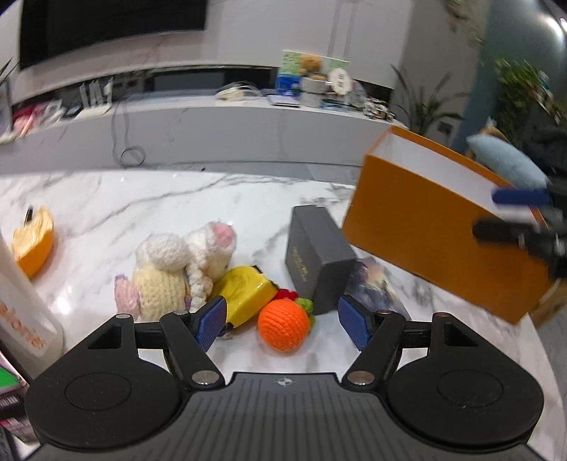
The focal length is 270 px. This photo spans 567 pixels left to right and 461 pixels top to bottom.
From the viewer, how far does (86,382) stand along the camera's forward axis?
0.046 m

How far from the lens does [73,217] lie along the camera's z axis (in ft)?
0.964

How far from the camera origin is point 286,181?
428 mm

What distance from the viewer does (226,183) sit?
1.306 ft

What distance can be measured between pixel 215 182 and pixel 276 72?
125.7cm

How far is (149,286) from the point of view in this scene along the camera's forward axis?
170mm

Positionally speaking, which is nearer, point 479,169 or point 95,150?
point 479,169

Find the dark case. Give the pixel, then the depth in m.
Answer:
(315, 259), 0.205 m

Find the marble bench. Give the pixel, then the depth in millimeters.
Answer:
(149, 198), 346 millimeters

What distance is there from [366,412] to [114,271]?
0.923 feet

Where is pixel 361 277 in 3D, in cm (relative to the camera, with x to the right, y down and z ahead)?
(7.8, 4.0, 25.5)

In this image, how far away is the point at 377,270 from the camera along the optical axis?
26.5cm

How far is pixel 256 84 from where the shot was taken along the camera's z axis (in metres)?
1.347

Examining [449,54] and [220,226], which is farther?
[449,54]

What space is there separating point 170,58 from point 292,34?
674 millimetres

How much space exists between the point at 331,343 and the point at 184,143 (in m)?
1.255

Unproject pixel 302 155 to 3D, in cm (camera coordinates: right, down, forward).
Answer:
(10.2, -44.5, 140.2)

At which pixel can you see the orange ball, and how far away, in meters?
(282, 324), 0.192 meters

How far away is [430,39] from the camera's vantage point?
1204 millimetres

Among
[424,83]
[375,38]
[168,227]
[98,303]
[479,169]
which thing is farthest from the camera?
[424,83]
